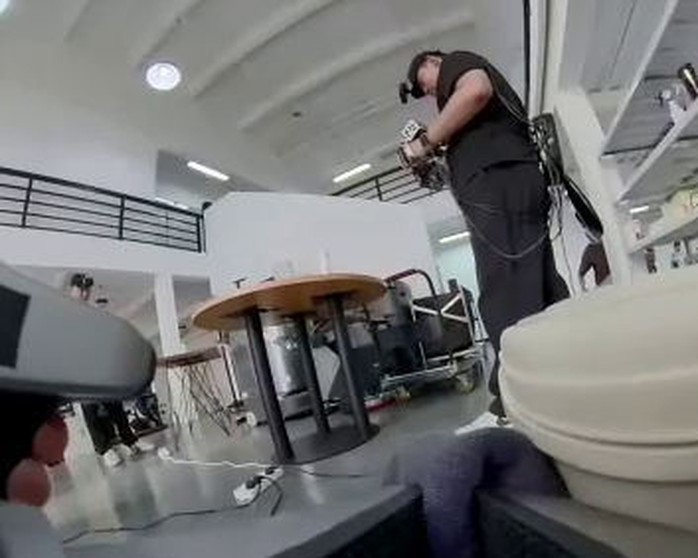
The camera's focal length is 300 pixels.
the spot at pixel (600, 157) distance to camera = 183 centimetres
closer one (the spot at pixel (315, 382), the spot at pixel (519, 139)) = The spot at pixel (519, 139)
the spot at pixel (392, 86) observed depth = 584 centimetres
less depth (the spot at pixel (511, 240) vs the spot at pixel (613, 149)) = The spot at pixel (511, 240)
line length the spot at pixel (325, 357) to the spot at pixel (511, 240) = 160 centimetres
depth at the spot at pixel (325, 357) = 215 centimetres
3D distance between the spot at pixel (613, 149) and the spot at pixel (600, 157) = 14 centimetres
